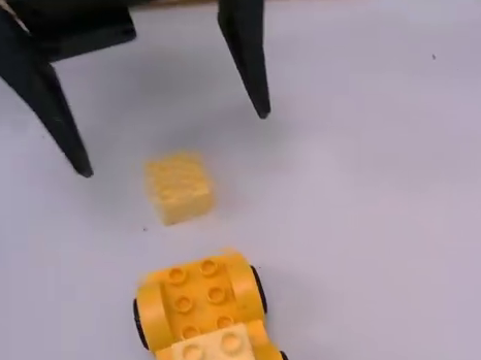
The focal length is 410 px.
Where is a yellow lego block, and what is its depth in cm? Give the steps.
Location: (181, 191)
Edges: (168, 156), (190, 218)
Apparent size = √((190 - 168)² + (218 - 156)²) = 66 px
True size ≈ 4.0 cm
Distance = focal length × true size / apparent size = 410 × 4.0 / 66 = 24.8 cm
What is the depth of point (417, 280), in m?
0.233
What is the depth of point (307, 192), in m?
0.264
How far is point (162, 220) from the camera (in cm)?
24.4
